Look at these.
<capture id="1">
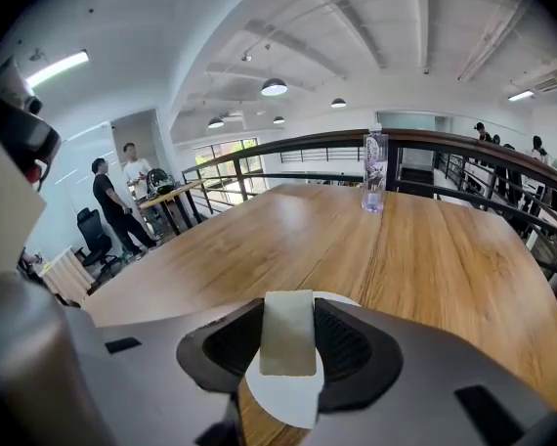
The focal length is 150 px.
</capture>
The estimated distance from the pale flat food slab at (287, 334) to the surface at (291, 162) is 7208 millimetres.
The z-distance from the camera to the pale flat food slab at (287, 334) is 81 millimetres.
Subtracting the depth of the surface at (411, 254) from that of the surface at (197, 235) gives 225 millimetres.
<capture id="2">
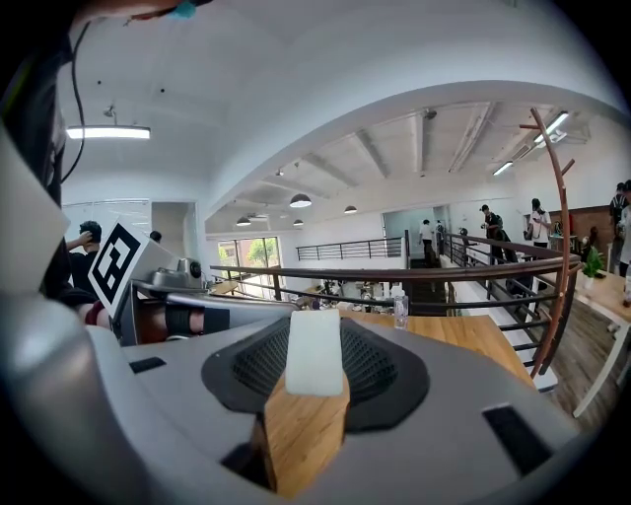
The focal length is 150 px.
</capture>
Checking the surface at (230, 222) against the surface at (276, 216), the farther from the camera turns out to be the surface at (276, 216).
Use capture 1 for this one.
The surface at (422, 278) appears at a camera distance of 161 millimetres.
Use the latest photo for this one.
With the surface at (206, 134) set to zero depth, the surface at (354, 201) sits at 4234 millimetres.
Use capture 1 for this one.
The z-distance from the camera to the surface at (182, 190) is 1546 millimetres.
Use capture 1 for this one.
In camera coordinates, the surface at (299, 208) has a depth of 459 millimetres.
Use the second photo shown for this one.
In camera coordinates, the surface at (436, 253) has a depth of 5166 millimetres.
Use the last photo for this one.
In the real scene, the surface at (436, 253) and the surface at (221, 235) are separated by 8462 millimetres, point to point.
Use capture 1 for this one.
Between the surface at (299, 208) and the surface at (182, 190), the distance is 1632 millimetres.
